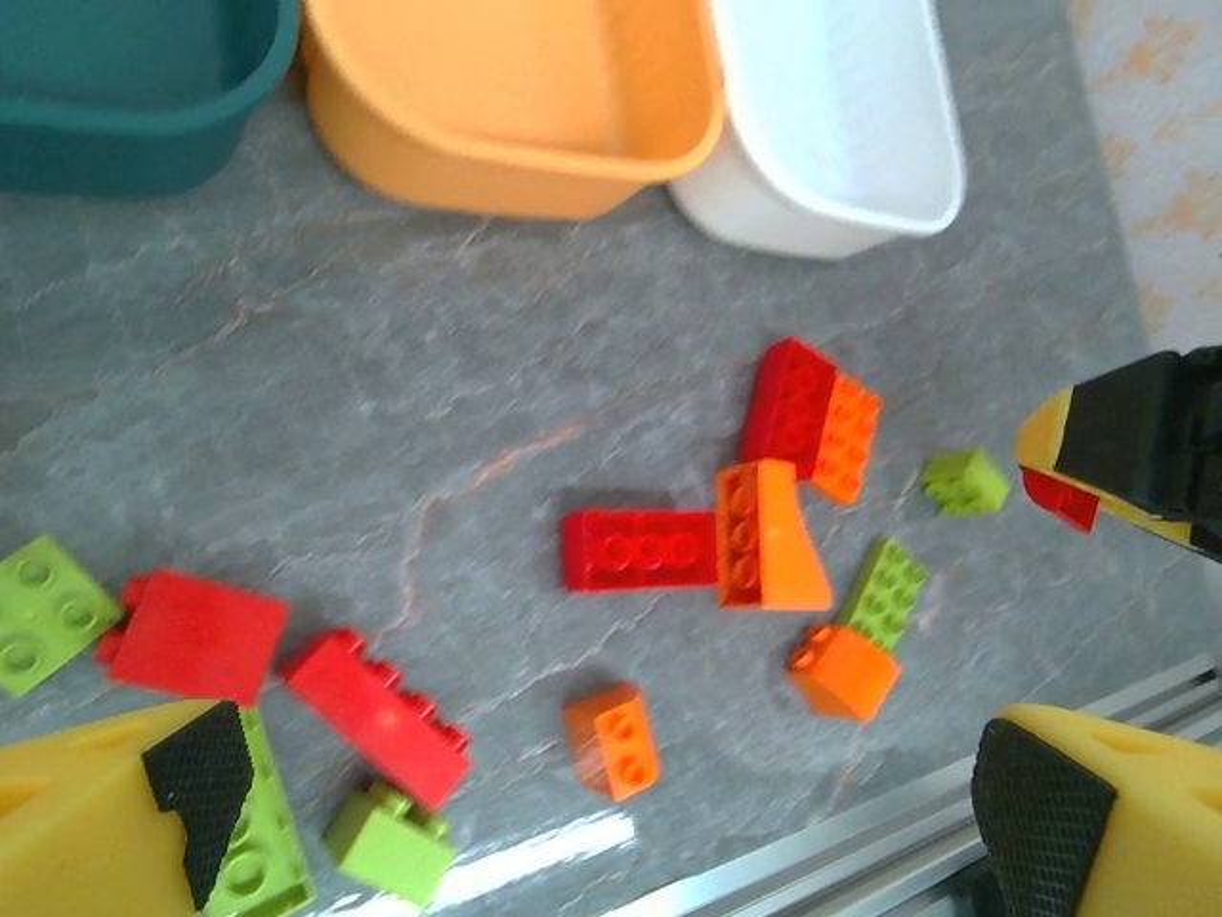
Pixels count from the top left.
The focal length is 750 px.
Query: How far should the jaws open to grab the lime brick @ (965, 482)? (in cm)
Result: 4.3 centimeters.
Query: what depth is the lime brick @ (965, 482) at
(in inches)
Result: 15.8 inches.
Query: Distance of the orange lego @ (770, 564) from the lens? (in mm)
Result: 319 millimeters.
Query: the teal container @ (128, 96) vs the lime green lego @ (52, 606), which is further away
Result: The teal container.
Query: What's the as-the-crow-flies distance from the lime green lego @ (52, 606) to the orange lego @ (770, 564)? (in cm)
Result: 25.0 centimeters.
